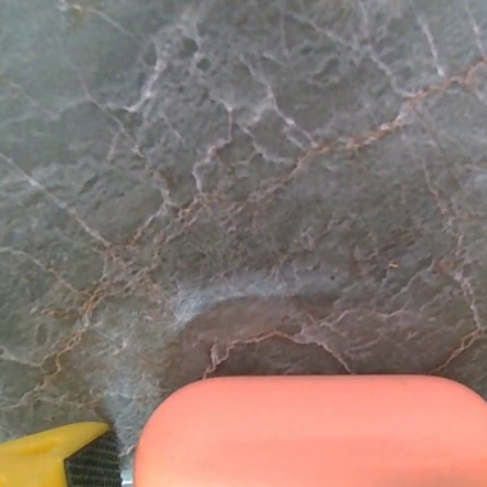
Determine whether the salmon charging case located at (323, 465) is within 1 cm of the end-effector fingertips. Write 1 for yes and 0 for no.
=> 0
